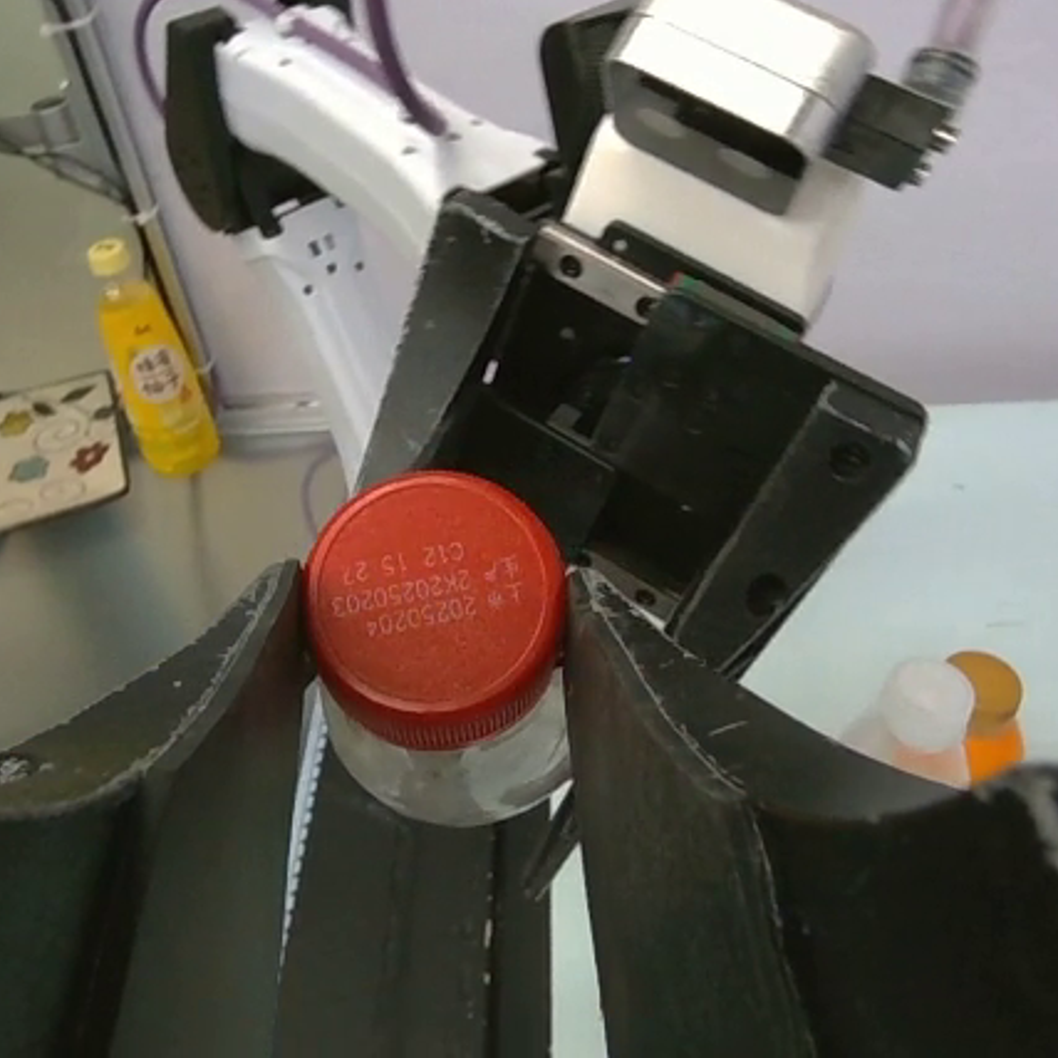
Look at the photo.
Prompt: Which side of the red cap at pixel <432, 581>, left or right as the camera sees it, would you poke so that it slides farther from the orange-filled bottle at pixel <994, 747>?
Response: right

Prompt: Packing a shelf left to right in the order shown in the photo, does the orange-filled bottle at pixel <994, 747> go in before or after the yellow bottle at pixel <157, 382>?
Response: after

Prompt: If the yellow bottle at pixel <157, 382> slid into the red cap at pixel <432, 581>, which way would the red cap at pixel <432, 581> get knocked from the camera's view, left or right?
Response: right

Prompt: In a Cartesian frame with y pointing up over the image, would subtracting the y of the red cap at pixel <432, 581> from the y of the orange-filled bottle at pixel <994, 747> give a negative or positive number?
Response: negative

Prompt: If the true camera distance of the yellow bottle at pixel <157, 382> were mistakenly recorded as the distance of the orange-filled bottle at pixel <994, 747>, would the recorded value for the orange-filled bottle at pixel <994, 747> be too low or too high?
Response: too high

